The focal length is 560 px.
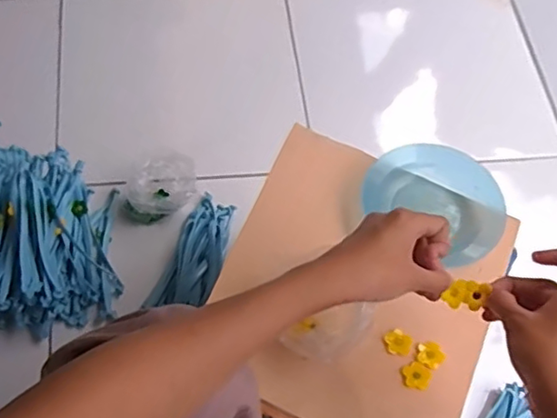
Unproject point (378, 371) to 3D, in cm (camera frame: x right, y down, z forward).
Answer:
(8.4, 14.3, 49.2)

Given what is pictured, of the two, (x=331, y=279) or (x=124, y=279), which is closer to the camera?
(x=331, y=279)

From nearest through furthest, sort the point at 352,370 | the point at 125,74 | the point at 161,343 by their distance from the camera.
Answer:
the point at 161,343 → the point at 352,370 → the point at 125,74

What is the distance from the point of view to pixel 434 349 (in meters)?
0.505

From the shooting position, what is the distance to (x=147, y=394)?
0.288m

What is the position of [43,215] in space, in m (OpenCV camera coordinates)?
(-0.297, 0.010, 0.675)

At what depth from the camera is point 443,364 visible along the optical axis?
1.644 ft

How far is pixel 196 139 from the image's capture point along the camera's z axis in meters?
0.943

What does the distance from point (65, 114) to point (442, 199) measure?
0.586m

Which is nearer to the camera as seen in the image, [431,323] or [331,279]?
[331,279]

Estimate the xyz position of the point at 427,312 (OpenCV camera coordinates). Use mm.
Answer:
(130, 95, 521)

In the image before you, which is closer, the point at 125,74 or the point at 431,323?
the point at 431,323

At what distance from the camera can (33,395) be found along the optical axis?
270 mm

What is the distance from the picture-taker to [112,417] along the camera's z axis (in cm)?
27.4

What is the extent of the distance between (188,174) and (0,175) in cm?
25.3

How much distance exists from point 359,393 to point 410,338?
0.067 meters

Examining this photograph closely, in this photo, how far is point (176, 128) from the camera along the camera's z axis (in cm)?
94.1

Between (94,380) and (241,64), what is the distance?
2.578 feet

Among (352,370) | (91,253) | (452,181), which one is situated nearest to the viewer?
(352,370)

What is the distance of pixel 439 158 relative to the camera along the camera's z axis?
57.3 centimetres

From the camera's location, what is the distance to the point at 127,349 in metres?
0.292

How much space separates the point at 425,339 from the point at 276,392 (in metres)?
0.142

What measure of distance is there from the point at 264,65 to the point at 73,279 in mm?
499
